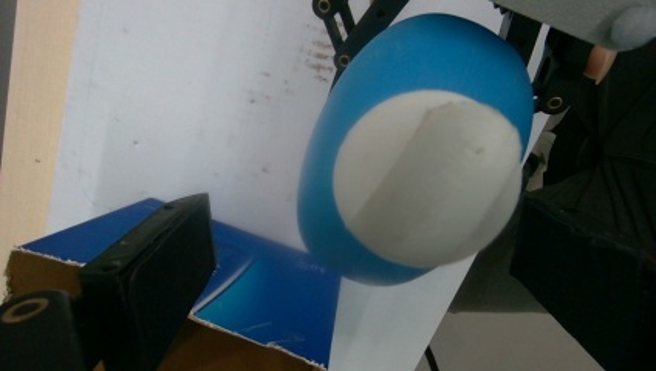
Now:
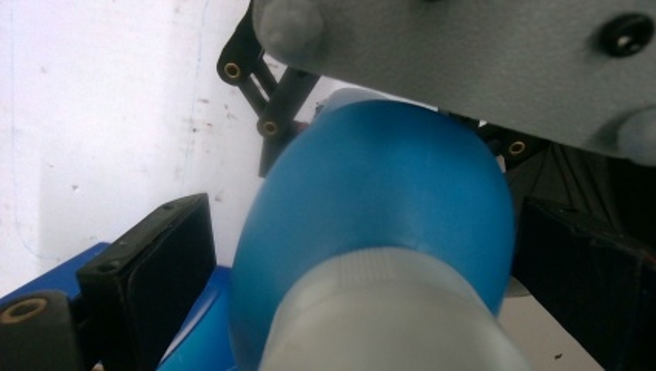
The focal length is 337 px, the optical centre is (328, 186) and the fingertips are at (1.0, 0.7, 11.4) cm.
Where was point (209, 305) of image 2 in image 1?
[246, 267]
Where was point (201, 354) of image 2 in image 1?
[240, 305]
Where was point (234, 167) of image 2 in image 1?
[285, 141]
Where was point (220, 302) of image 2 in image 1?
[258, 264]
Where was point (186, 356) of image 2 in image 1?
[226, 303]
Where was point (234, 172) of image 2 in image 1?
[285, 144]
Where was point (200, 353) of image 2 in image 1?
[238, 304]
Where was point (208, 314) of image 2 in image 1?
[246, 273]
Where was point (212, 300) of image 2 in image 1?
[249, 264]
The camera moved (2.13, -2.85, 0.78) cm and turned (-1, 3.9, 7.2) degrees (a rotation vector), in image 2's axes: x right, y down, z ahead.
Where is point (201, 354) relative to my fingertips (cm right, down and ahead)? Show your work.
Match in image 1: (240, 305)
Lens distortion: small
Without the rotation = (240, 305) rotated by (1, -3.9, -7.2) degrees = (231, 312)
Disparity in y = 312 − 354 = -42 px
Pixels from centre = 312 − 186 = 126 px
Depth = (focal length × move down − pixels from centre × move ahead) / disparity = (337 × (-2.85) − 126 × 0.78) / (-42) = (-960.45 − 98.28) / (-42) = -1058.73 / (-42) = 25.2 cm
Right of the camera = (x − centre x) × depth / focal length = (201 − 328) × 25.2 / 337 = -9.5 cm
Down from the camera = (y − centre y) × depth / focal length = (354 − 186) × 25.2 / 337 = 12.6 cm
From the fingertips = (right, down, depth) − fingertips = (-9.5, 12.6, 25.2) − (1.0, 0.7, 11.4) = (-10.5, 11.9, 13.8) cm
Between the fingers? no
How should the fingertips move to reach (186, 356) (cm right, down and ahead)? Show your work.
Match in image 1: (226, 303)
Lens distortion: small
Without the rotation = (226, 303) rotated by (1, -3.9, -7.2) degrees = (217, 312)
Disparity in y = 312 − 356 = -44 px
Pixels from centre = 312 − 186 = 126 px
Depth = (focal length × move down − pixels from centre × move ahead) / disparity = (337 × (-2.85) − 126 × 0.78) / (-44) = (-960.45 − 98.28) / (-44) = -1058.73 / (-44) = 24.1 cm
Right of the camera ≈ -10.3 cm
Down from the camera ≈ 12.3 cm
From the fingertips = (right, down, depth) − fingertips = (-10.3, 12.3, 24.1) − (1.0, 0.7, 11.4) = (-11.3, 11.6, 12.7) cm
Between the fingers? no
